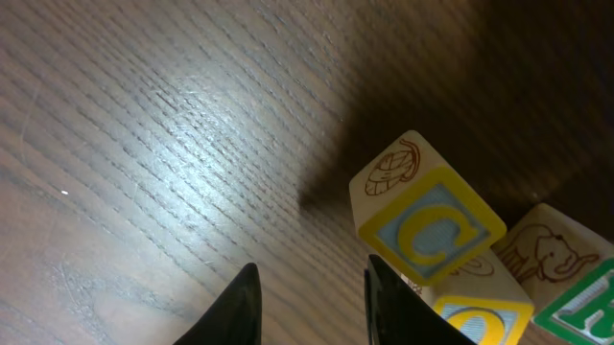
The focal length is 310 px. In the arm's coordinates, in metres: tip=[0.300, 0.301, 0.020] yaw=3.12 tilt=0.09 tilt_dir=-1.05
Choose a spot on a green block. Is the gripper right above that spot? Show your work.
Green block: at (585, 305)
Spot straight below the gripper: (307, 235)
Error right in the image ≈ 0.081 m
Error up in the image ≈ -0.001 m
Image right, in the arm's axes = (cos(yaw), sin(yaw)) = (cos(3.12), sin(3.12)) = (-1.000, 0.022)
Image up, in the arm's axes = (-sin(yaw), cos(yaw)) = (-0.022, -1.000)
Move = error right * image right + error up * image up = 0.081 * (-1.000, 0.022) + (-0.001) * (-0.022, -1.000) = (-0.081, 0.003) m
Target = tip + move = (0.300, 0.301) + (-0.081, 0.003) = (0.219, 0.304) m
Distance to move = sqrt((-0.081)^2 + 0.003^2) = 0.081 m
Lined up (within 0.02 m)? 0.081 >= 0.02, so no
